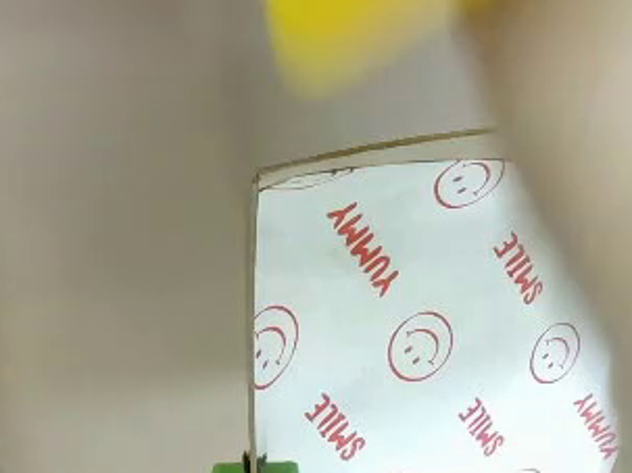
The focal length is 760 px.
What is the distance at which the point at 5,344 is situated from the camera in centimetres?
34.8

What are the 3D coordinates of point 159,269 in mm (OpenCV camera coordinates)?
(-76, 16, 361)

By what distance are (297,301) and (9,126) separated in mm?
236

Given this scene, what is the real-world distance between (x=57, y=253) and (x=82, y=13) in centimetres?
11.5

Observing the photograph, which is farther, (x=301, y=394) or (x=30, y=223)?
(x=30, y=223)

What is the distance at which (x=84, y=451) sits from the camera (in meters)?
0.368

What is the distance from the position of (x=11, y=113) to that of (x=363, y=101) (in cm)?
17.1

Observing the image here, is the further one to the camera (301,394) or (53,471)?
(53,471)

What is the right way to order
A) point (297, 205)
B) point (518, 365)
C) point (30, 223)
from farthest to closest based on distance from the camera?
point (30, 223) → point (518, 365) → point (297, 205)

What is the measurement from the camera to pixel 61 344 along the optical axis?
355mm

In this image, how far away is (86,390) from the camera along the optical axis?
0.362 metres

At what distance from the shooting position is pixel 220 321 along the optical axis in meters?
0.374

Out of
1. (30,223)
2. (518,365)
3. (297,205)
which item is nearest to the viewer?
(297,205)

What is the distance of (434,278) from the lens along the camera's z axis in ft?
0.519

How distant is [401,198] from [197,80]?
0.222 m

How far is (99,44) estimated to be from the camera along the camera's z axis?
1.099ft

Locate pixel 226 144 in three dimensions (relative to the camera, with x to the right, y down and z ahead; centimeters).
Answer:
(-4.3, -4.4, 35.9)

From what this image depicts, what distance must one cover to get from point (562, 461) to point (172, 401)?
239 mm

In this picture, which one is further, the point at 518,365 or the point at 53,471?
the point at 53,471

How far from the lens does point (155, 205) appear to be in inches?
13.98

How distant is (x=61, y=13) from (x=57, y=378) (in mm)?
179

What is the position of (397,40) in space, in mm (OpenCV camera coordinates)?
(42, -98, 370)

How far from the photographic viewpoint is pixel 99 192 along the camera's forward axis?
0.347 m
